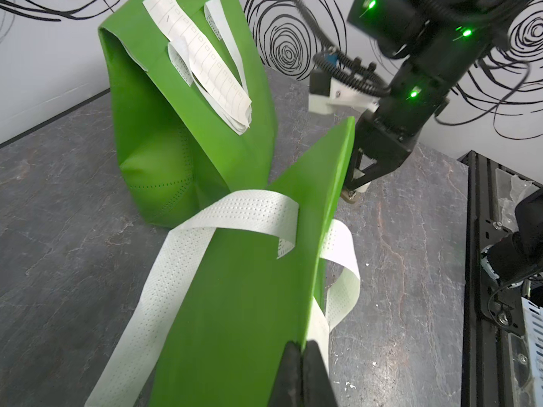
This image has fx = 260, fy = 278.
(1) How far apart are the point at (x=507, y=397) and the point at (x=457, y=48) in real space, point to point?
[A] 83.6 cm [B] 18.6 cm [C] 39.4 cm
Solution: [C] 39.4 cm
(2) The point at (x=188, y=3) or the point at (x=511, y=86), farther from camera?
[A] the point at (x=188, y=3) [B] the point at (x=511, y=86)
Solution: [B] the point at (x=511, y=86)
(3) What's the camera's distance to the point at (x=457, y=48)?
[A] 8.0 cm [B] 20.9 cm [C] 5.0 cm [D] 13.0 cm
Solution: [B] 20.9 cm
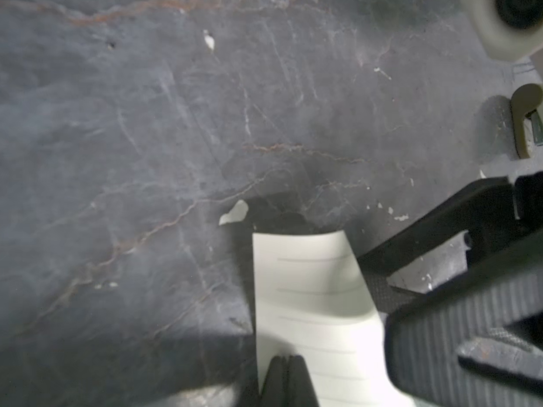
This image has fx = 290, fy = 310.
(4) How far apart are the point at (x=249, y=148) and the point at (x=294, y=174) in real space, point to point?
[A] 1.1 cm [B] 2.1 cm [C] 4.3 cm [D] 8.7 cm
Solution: [B] 2.1 cm
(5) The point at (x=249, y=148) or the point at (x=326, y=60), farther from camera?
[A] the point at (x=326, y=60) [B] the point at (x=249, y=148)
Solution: [A] the point at (x=326, y=60)
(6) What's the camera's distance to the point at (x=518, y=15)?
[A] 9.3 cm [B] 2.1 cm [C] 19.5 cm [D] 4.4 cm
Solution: [A] 9.3 cm
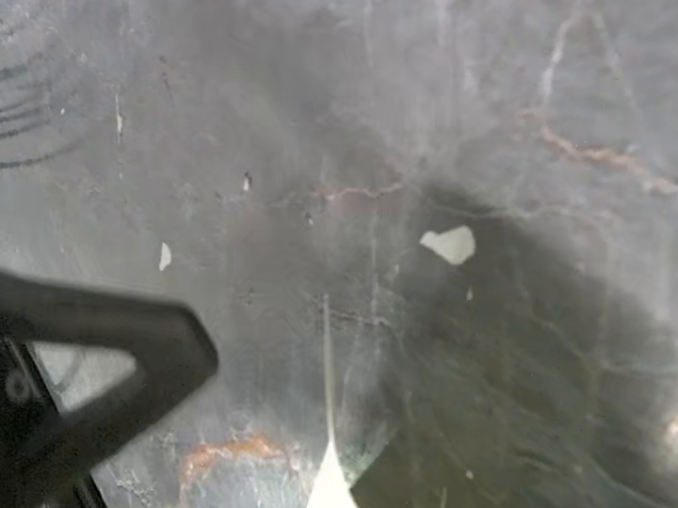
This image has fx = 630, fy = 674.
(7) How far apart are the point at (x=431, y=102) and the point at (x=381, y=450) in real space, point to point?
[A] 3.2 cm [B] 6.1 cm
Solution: [B] 6.1 cm
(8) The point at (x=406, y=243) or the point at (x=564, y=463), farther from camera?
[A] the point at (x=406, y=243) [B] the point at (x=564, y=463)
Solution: [A] the point at (x=406, y=243)
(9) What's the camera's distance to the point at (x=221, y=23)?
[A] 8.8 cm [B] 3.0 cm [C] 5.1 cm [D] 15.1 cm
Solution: [D] 15.1 cm
